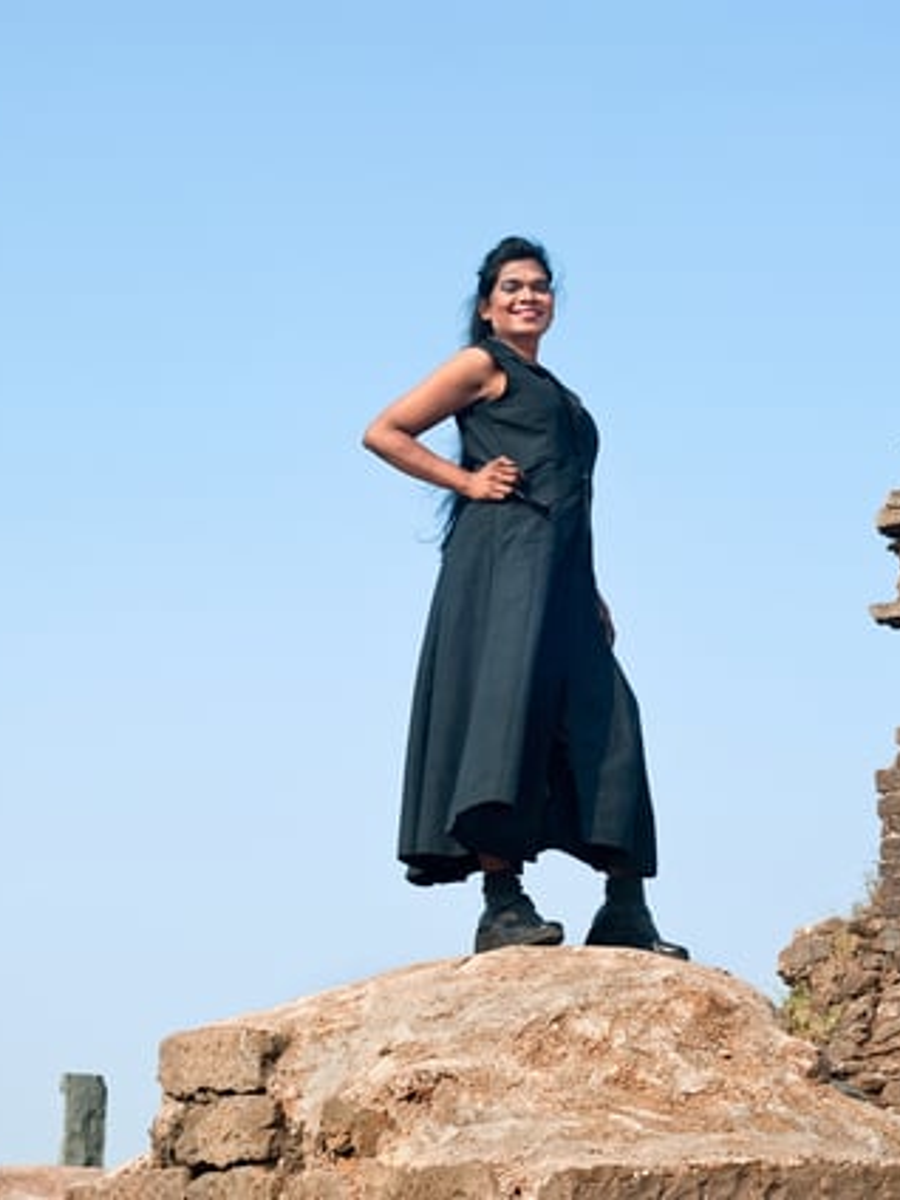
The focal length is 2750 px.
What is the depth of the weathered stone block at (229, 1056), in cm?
557.8
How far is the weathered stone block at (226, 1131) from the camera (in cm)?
546.9
